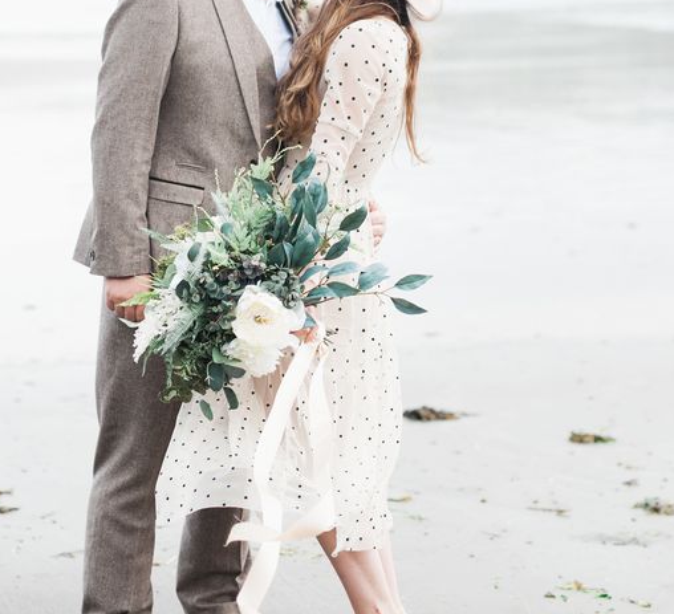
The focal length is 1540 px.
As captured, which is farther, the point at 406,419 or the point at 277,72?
the point at 406,419

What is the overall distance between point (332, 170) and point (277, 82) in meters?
0.29

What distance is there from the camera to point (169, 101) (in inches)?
145

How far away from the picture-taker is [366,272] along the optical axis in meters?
3.50

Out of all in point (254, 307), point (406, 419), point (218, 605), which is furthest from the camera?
point (406, 419)

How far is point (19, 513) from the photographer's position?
16.6 feet

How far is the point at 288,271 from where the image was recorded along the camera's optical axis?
11.2ft

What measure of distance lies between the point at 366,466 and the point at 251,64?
102 cm

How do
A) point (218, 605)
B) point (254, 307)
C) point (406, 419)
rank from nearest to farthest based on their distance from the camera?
point (254, 307) < point (218, 605) < point (406, 419)

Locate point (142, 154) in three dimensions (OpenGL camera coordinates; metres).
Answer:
(-0.46, 0.36, -3.60)

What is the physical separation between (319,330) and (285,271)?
0.80 feet

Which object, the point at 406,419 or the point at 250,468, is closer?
the point at 250,468

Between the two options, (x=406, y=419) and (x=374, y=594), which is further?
(x=406, y=419)

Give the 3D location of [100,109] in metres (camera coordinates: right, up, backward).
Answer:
(-0.56, 0.47, -3.63)

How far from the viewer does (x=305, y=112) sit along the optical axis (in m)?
3.68

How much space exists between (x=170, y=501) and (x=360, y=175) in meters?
0.92

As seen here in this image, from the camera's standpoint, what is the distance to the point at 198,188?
371cm

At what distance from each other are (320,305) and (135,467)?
23.7 inches

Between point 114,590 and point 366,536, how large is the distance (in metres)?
0.64

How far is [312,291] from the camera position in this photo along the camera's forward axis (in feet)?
11.6

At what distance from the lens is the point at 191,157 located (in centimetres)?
369

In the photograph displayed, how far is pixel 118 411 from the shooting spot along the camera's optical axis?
12.3 feet

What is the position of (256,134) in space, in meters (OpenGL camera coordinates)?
(-0.19, 0.42, -3.72)
